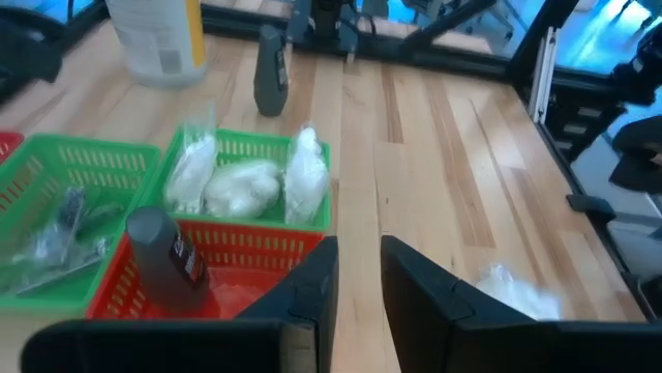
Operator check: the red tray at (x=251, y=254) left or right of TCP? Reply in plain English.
To center on the red tray at (x=251, y=254), the arm must translate left.

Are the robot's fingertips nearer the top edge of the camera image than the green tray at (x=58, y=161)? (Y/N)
N.

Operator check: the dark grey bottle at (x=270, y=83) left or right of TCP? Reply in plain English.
To center on the dark grey bottle at (x=270, y=83), the arm must translate left.

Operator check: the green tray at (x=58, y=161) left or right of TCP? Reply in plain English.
To center on the green tray at (x=58, y=161), the arm must translate left.

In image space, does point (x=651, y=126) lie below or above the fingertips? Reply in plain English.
In the image, point (x=651, y=126) is above the fingertips.

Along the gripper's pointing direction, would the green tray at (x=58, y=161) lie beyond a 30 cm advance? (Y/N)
N

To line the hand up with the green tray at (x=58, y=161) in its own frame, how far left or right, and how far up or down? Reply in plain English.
The alignment correction needed for the green tray at (x=58, y=161) in the gripper's own frame is 26.9 cm left and 2.6 cm down.

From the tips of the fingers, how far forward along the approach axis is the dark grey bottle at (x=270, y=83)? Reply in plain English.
The approach depth from the fingertips to the dark grey bottle at (x=270, y=83) is about 33.1 cm.

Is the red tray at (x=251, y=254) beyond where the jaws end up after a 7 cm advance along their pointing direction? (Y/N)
Y

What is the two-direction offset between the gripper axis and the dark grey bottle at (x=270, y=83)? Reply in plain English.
Aligning the claw with the dark grey bottle at (x=270, y=83) in the tool frame takes 8.8 cm left and 3.8 cm up.

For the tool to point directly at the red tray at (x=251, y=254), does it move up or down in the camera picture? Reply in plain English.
In the wrist camera image, pointing straight at the red tray at (x=251, y=254) requires the gripper to move down.

